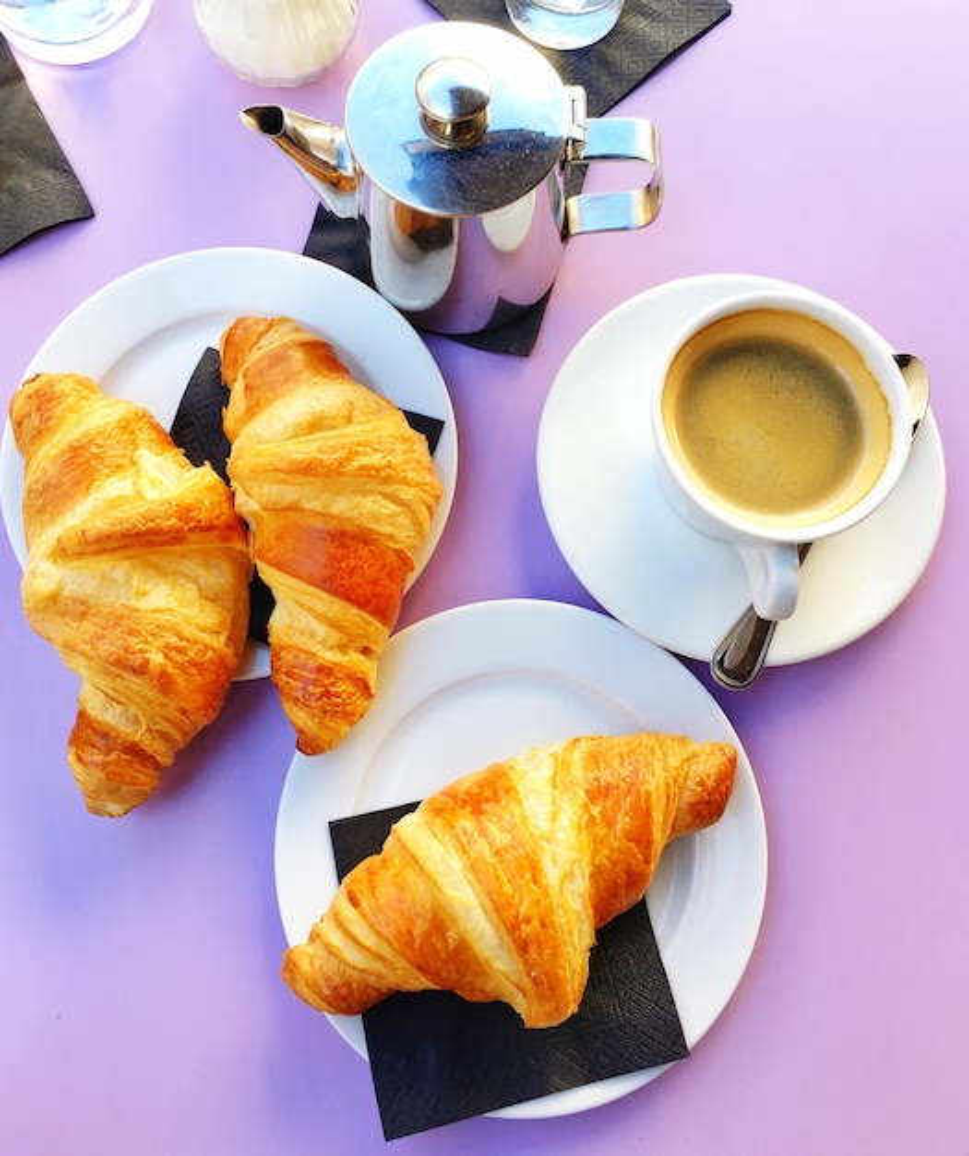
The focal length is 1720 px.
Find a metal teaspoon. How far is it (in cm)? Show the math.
Pixel: (759, 630)
Endpoints: (722, 686), (925, 368)
Apparent size = √((925 − 722)² + (686 − 368)²) = 377 px
Actual size ≈ 13.3 cm
Depth = focal length × actual size / apparent size = 1720 × 13.3 / 377 = 60.7 cm
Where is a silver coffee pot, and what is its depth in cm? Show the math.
Pixel: (464, 172)
Endpoints: (242, 117), (652, 216)
Apparent size = √((652 − 242)² + (216 − 117)²) = 422 px
Actual size ≈ 14.2 cm
Depth = focal length × actual size / apparent size = 1720 × 14.2 / 422 = 57.9 cm
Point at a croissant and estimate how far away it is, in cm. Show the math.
Pixel: (512, 878)
Endpoints: (301, 996), (733, 748)
Apparent size = √((733 − 301)² + (996 − 748)²) = 498 px
Actual size ≈ 17.1 cm
Depth = focal length × actual size / apparent size = 1720 × 17.1 / 498 = 59.1 cm
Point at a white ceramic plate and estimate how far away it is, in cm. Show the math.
Pixel: (504, 715)
Endpoints: (379, 697), (763, 903)
Apparent size = √((763 − 379)² + (903 − 697)²) = 436 px
Actual size ≈ 16.0 cm
Depth = focal length × actual size / apparent size = 1720 × 16.0 / 436 = 63.1 cm
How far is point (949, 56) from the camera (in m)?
0.686
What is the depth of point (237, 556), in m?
0.631
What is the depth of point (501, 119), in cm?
57.3
